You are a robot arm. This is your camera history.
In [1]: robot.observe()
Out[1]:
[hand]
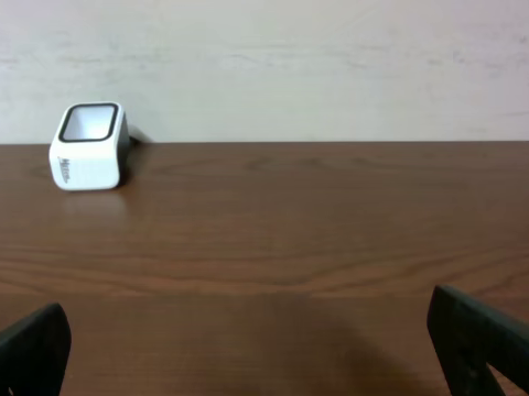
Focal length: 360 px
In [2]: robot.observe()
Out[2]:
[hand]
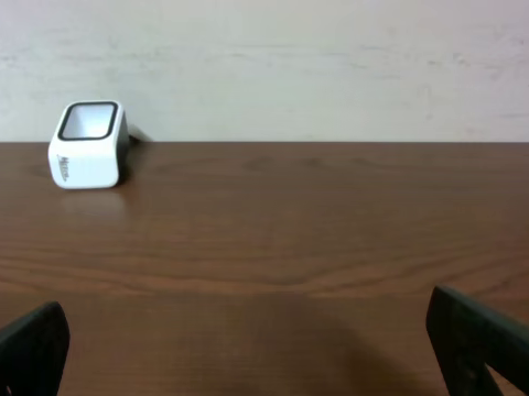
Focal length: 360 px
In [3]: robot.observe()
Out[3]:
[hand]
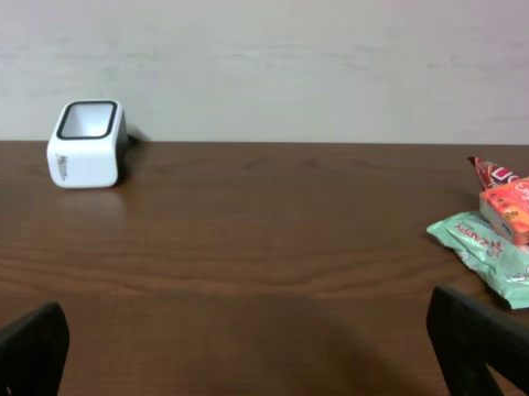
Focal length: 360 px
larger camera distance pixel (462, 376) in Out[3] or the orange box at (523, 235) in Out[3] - The orange box at (523, 235) in Out[3].
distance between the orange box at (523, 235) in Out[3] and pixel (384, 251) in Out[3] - 11.8 cm.
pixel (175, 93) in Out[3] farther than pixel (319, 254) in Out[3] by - 18.0 cm.
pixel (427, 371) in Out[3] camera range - 26.6 cm.
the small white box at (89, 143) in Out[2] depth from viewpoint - 43.6 cm.
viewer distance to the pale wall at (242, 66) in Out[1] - 54.3 cm.
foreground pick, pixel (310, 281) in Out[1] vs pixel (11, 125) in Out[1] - Pixel (310, 281) in Out[1].
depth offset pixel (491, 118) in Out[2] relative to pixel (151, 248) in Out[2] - 23.9 cm.
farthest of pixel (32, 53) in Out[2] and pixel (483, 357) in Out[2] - Pixel (32, 53) in Out[2].
